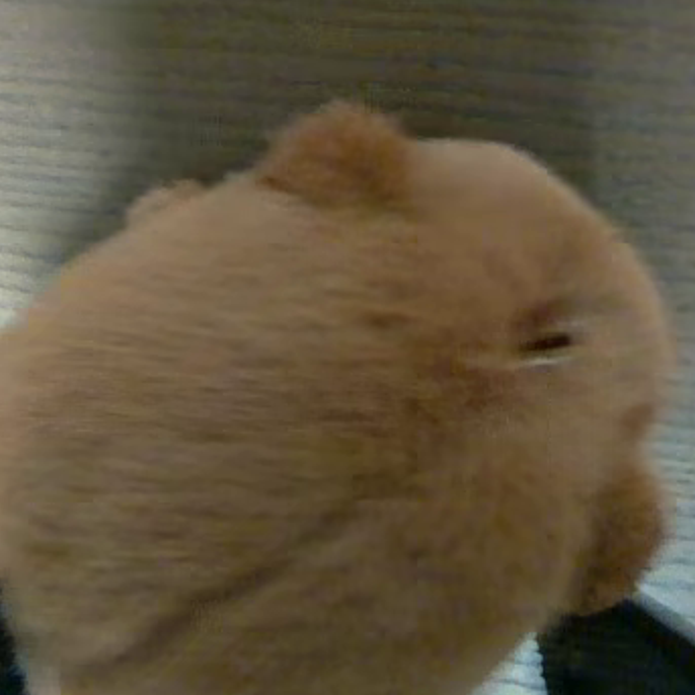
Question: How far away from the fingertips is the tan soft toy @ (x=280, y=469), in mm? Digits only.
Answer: 27

